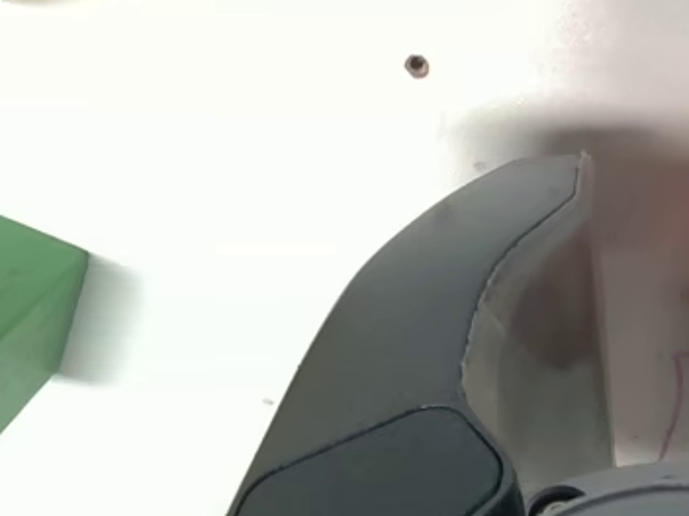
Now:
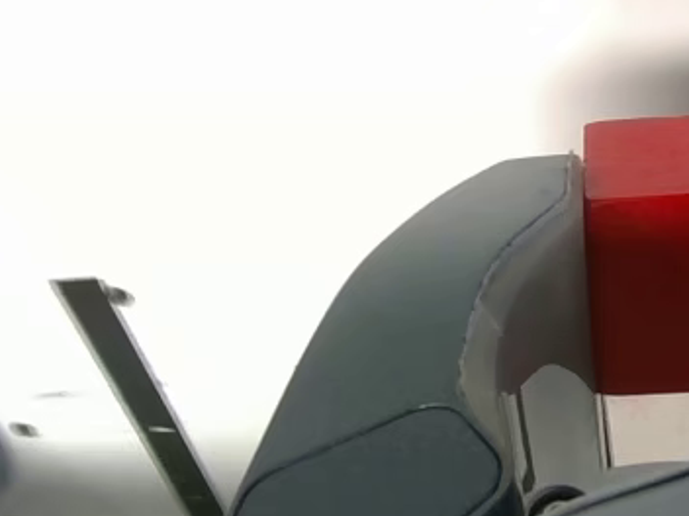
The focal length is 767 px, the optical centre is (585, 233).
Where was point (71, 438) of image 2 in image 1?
out of view
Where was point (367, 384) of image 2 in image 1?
on the gripper
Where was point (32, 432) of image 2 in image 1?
out of view
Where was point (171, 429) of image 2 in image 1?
out of view
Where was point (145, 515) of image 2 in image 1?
out of view
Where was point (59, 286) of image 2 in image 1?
out of view
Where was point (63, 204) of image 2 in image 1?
out of view
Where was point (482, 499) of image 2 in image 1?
on the gripper
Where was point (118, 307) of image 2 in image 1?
out of view
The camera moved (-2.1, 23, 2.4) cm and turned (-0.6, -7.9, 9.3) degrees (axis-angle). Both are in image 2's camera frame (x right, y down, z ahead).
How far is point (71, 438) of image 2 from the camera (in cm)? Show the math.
Match in image 1: out of view, so can't triangulate
Estimated depth ≈ 34.1 cm
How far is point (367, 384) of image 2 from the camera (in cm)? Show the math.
Match in image 1: it moves with the camera, so can't triangulate
Estimated depth ≈ 7.9 cm
